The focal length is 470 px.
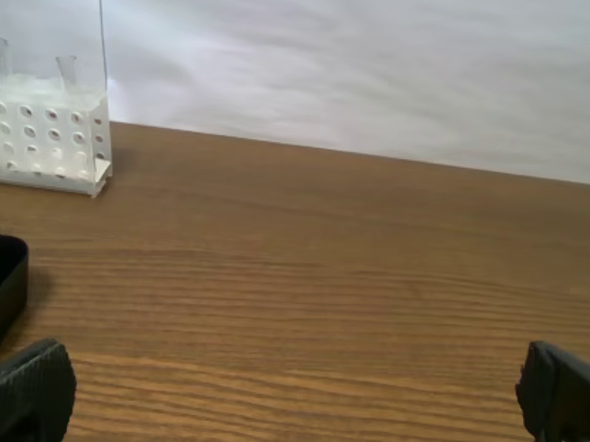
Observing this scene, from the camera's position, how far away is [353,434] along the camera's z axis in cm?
27.6

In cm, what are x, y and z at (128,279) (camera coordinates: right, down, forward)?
(-12.9, 4.5, 36.0)

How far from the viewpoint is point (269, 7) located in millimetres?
545

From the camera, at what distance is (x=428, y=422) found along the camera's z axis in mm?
291

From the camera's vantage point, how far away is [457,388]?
31.8 centimetres

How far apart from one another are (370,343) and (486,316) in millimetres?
116

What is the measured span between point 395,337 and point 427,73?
37.6cm

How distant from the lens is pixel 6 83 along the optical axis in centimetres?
42.0

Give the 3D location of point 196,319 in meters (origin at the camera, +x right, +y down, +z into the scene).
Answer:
(-0.071, 0.071, 0.335)

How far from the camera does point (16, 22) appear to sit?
0.544 m

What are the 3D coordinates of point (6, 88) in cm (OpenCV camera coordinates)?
(-25.6, -11.8, 41.2)

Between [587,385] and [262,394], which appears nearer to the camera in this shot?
[587,385]

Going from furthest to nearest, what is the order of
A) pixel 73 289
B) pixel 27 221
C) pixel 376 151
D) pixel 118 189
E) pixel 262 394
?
pixel 376 151 > pixel 118 189 > pixel 27 221 > pixel 73 289 > pixel 262 394

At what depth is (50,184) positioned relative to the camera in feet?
1.460

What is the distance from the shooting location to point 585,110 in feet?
2.023

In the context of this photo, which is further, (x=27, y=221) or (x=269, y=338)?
(x=27, y=221)

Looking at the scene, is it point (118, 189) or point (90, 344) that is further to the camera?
point (118, 189)

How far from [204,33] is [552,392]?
1.848 feet

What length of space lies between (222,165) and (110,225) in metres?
0.170

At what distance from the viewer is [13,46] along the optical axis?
558mm

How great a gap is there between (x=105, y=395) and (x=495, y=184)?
540 mm

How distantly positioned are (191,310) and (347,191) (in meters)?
0.263

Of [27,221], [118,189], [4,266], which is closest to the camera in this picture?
[4,266]
